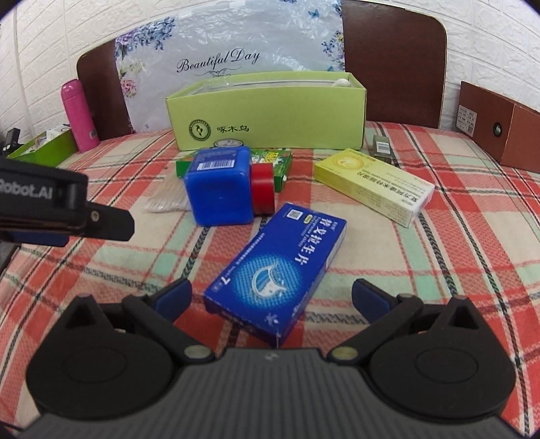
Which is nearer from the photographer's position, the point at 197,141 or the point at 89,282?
the point at 89,282

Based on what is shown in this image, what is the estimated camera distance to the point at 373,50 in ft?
1.146

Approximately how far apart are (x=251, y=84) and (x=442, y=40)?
393mm

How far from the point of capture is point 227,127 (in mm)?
329

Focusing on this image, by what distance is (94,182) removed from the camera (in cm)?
32.7

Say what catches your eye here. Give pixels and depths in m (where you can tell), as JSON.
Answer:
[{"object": "brick wall", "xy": [489, 41]}, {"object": "blue box", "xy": [276, 270], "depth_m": 0.157}]

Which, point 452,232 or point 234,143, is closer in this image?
point 452,232

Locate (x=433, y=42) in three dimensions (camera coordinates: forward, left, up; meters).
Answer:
(0.306, -0.306, 0.333)

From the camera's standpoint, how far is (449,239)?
0.186 meters

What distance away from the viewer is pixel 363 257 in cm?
18.5

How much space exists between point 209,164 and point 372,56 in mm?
377

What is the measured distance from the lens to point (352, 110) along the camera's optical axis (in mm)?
284

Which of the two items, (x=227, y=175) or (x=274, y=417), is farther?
(x=227, y=175)

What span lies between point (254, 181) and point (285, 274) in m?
0.086

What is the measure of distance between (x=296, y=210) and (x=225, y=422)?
17.8 cm

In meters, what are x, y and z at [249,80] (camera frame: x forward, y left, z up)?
(0.416, 0.041, 0.259)

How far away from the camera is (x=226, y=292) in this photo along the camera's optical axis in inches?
5.75

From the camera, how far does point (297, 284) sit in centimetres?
14.8
